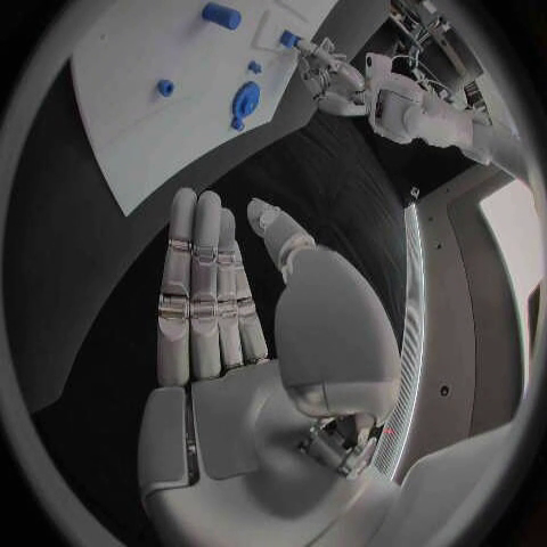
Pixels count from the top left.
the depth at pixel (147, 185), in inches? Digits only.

6.4

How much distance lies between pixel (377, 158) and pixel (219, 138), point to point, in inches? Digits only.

121.6

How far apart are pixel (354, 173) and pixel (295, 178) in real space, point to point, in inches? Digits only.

35.7

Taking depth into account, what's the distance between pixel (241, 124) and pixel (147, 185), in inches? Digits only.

7.1

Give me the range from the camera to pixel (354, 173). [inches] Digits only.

51.5

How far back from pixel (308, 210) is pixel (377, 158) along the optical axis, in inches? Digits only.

47.4

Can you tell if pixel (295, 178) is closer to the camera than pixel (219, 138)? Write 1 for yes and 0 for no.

0

